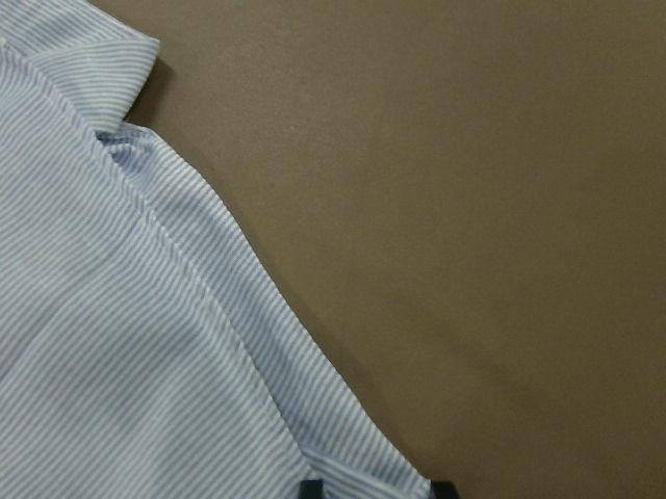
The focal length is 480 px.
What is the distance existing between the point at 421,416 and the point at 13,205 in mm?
168

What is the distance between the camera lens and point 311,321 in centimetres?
17.2

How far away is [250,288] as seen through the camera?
6.87 inches

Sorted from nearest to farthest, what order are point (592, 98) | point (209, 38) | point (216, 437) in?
1. point (216, 437)
2. point (592, 98)
3. point (209, 38)

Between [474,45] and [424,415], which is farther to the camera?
[474,45]

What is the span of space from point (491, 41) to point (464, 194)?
6.8 centimetres

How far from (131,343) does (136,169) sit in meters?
0.070

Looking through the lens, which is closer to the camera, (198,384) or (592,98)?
(198,384)

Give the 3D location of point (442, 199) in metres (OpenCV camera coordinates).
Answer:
(0.040, -0.018, 0.178)

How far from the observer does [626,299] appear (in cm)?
16.1

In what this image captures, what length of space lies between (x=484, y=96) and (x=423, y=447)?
132 mm

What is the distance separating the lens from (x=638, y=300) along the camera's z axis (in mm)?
160

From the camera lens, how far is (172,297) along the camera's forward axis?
0.169 m

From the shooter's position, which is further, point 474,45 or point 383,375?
point 474,45

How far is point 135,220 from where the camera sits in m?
0.178

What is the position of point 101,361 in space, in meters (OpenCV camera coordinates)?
(-0.079, 0.038, 0.162)

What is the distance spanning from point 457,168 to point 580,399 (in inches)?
3.51

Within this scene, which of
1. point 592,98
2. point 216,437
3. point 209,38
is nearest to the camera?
point 216,437

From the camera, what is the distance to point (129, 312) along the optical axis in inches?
6.54

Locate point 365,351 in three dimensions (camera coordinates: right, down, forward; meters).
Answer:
(0.011, 0.036, 0.166)

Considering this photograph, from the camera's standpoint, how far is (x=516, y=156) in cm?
17.9

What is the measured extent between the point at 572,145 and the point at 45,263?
19.8 cm

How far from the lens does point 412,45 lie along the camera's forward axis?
198 mm
